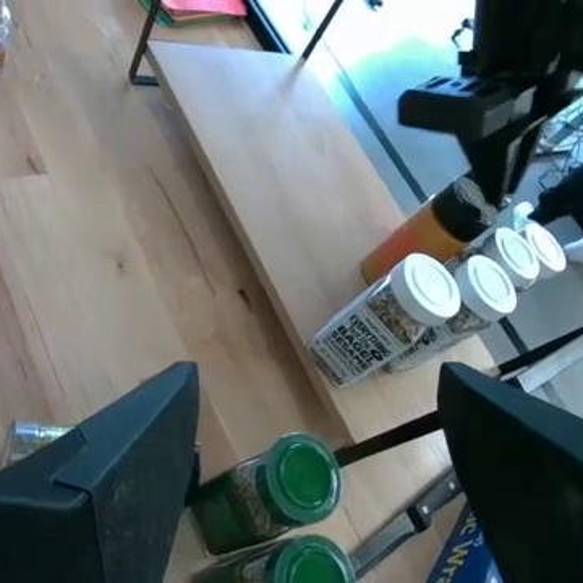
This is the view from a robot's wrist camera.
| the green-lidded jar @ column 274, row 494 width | 3.9 cm |
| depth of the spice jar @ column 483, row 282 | 34.7 cm |
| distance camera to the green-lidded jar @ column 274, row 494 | 25.1 cm |
